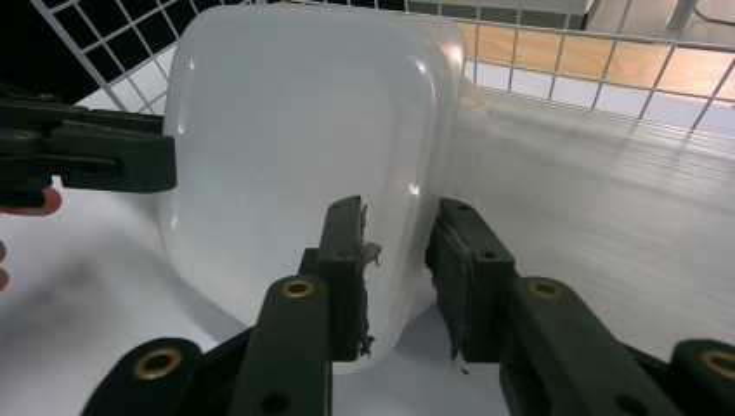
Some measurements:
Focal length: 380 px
Question: Work out which of the spot at pixel (720, 172) and the spot at pixel (257, 87) is closer to the camera.
Answer: the spot at pixel (257, 87)

Question: Can you tell if the spot at pixel (507, 316) is more than 11 centimetres away from the camera? Yes or no?
Answer: no

Question: How much distance lies between the spot at pixel (155, 224) and the spot at pixel (163, 396), point to point? Don't use digits.
Answer: twenty-four centimetres

Question: Of the two, the spot at pixel (163, 396) and the spot at pixel (654, 23), which is closest to the camera?
Answer: the spot at pixel (163, 396)

Question: How far do you reckon the spot at pixel (257, 87) is from the spot at pixel (720, 172)? Don't use digits.
Answer: twenty-two centimetres

Question: Which is farther out, the spot at pixel (155, 224) or the spot at pixel (501, 172)?
Answer: the spot at pixel (155, 224)

